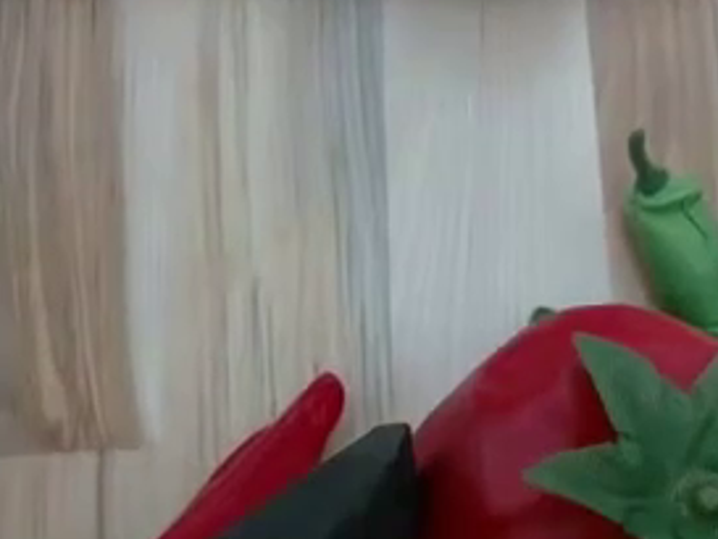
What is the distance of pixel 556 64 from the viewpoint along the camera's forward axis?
16.7cm

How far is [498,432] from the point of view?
0.317 feet

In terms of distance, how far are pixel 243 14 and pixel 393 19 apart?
0.03 metres

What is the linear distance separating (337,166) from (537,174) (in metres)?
0.04

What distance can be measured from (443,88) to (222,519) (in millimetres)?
90

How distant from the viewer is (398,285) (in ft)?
0.53

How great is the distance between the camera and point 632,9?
0.550ft

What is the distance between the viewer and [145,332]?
0.17m

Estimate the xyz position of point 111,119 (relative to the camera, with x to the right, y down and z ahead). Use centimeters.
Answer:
(-4.6, -2.9, 17.9)

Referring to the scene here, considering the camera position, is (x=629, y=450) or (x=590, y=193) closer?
(x=629, y=450)

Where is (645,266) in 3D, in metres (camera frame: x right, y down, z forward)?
(0.054, -0.001, 0.155)

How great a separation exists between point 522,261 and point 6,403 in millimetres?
98

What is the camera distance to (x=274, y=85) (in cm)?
17.5

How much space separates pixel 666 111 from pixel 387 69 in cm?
5.5

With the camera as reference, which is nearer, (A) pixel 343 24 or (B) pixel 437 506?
(B) pixel 437 506

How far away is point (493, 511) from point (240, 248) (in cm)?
9.0

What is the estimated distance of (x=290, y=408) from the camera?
15.1cm

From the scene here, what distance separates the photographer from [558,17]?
6.68 inches

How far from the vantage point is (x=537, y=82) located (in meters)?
0.17

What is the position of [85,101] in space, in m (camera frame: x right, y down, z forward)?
(-0.051, -0.032, 0.181)

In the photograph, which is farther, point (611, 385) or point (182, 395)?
point (182, 395)
